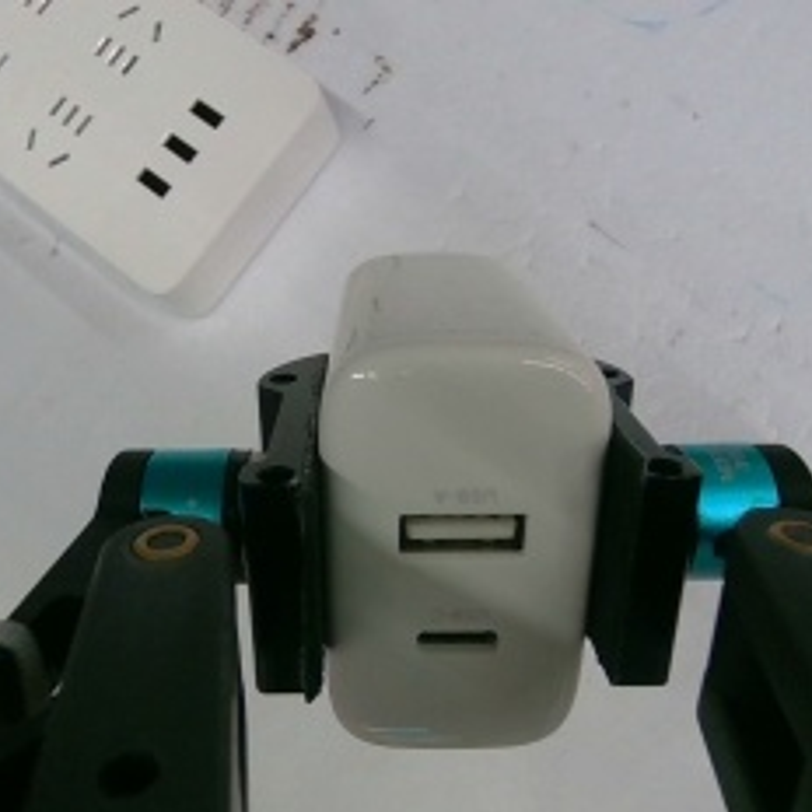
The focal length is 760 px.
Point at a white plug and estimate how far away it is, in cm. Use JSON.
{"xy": [463, 414], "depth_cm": 8.4}
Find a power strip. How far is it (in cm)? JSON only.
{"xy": [155, 131], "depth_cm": 24.8}
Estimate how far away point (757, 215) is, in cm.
23.9
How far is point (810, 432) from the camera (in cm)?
22.8
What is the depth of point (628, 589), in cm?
8.5
